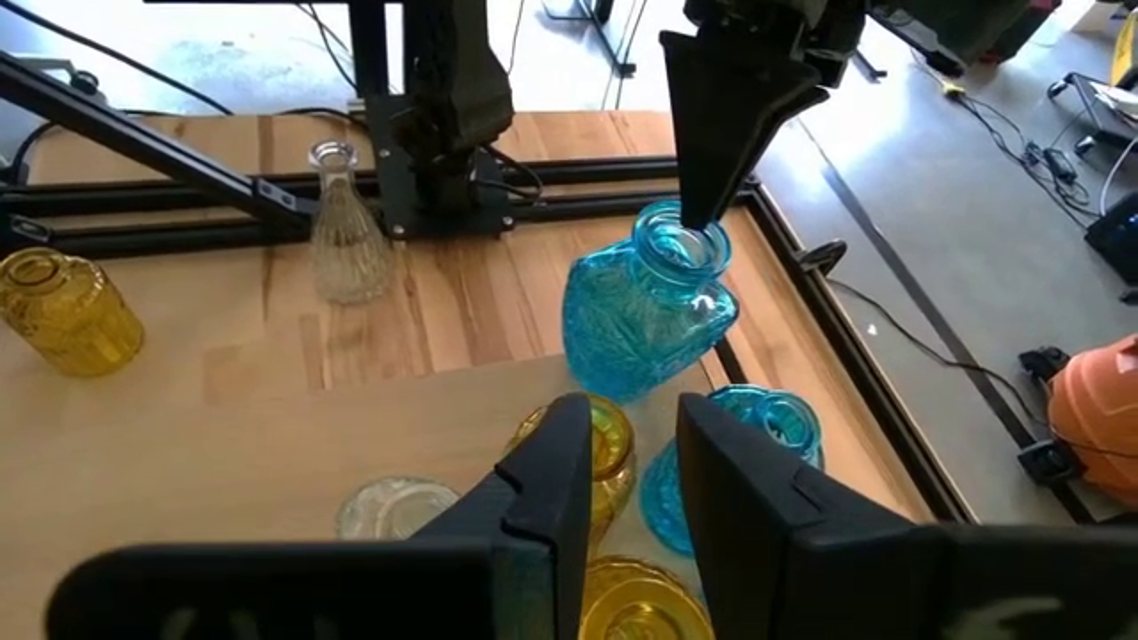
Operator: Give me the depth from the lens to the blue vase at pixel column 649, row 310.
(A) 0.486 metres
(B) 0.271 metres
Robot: (B)
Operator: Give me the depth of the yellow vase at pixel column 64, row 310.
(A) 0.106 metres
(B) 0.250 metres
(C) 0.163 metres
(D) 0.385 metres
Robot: (D)
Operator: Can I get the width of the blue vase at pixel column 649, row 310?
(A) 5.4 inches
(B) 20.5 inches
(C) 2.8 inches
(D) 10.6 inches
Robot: (C)
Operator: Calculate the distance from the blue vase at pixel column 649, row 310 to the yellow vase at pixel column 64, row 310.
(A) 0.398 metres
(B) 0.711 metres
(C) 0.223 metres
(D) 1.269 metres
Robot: (A)
